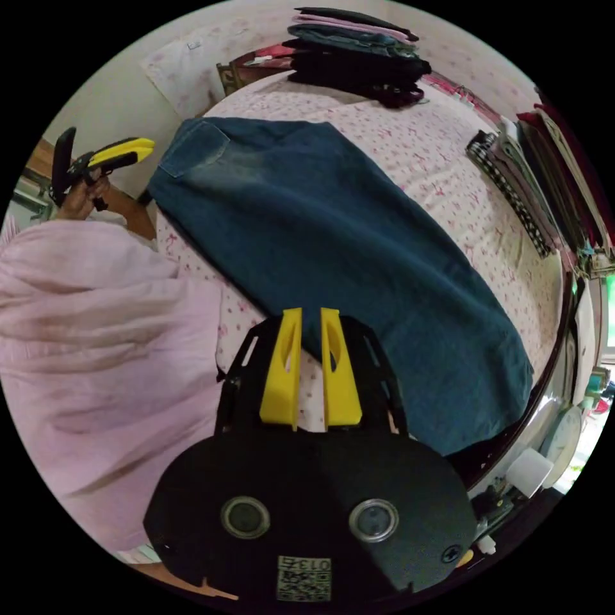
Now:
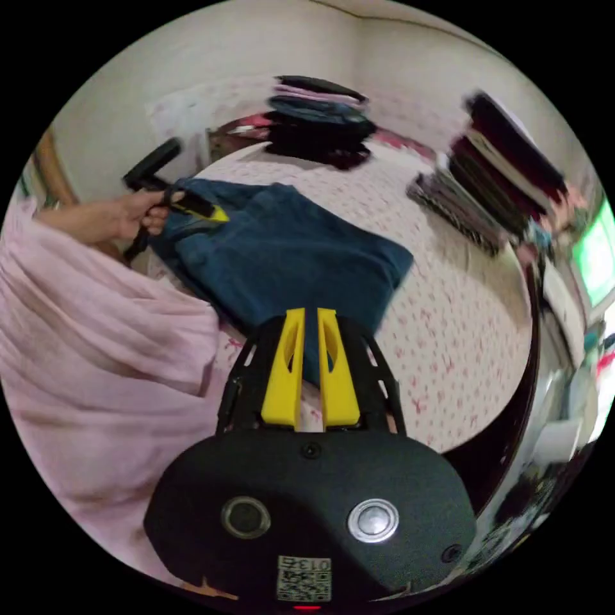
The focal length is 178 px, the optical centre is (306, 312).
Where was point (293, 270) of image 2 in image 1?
[330, 243]
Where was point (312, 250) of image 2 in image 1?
[356, 216]
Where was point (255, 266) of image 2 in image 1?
[283, 233]
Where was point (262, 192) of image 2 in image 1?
[290, 130]
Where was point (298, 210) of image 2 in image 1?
[338, 157]
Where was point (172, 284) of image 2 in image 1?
[184, 253]
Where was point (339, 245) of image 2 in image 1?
[389, 212]
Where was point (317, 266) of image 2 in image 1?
[361, 240]
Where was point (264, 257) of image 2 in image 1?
[294, 222]
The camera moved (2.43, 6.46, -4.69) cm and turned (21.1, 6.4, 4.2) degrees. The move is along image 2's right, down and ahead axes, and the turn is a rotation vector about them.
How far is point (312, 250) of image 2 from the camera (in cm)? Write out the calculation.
Same point in image 1: (356, 216)
Lens distortion: too large to triangulate
Depth by eye: about 30.9 cm
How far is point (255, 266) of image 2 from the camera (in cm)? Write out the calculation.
Same point in image 1: (283, 233)
Lens distortion: small
Without the rotation = (283, 233) rotated by (-21.1, -6.4, -4.2) degrees = (262, 305)
Parallax in y = 305 - 266 = 39 px
Pixels from centre = 305 - 312 = -7 px
Depth = (focal length * move down - pixels from centre * move ahead) / parallax = (178 * 6.46 - (-7) * (-4.69)) / 39 = (1149.88 - 32.83) / 39 = 1117.05 / 39 = 28.6 cm
